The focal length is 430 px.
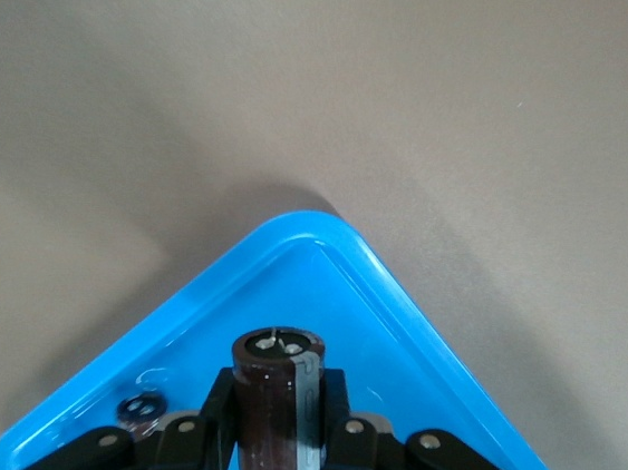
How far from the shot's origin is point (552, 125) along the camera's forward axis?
0.764 feet

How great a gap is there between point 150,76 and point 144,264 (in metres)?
0.102

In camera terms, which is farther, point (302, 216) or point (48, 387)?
point (48, 387)

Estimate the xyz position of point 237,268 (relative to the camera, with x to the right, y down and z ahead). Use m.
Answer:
(-0.038, 0.017, 0.215)

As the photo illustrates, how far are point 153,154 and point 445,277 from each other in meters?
0.178

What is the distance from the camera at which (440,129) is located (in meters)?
0.232

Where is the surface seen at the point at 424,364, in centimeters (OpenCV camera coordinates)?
(6.7, 7.9, 26.2)

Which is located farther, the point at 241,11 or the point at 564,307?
the point at 564,307

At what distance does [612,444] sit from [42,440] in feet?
1.187

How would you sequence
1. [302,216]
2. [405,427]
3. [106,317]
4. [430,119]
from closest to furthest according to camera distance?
[302,216] → [430,119] → [106,317] → [405,427]

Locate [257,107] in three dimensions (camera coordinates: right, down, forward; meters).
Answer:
(-0.030, -0.067, 0.227)

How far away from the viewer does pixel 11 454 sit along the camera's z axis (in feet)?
0.786

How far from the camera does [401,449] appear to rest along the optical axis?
0.370ft

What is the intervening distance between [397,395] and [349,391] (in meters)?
0.030

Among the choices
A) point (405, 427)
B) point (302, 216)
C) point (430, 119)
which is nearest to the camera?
point (302, 216)

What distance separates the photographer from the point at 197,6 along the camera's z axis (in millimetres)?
215

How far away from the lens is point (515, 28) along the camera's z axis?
221 mm

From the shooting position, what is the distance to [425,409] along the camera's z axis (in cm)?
27.2

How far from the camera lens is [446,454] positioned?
103mm

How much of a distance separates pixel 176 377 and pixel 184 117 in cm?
15.4

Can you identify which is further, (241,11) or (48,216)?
(48,216)

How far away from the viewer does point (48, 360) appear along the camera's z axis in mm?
259

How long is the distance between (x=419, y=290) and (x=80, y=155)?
0.204 meters
